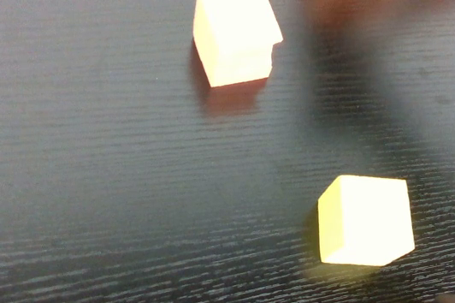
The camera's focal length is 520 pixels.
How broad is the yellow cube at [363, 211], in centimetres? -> 4.9 cm
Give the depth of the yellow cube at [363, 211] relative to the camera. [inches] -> 10.0 in
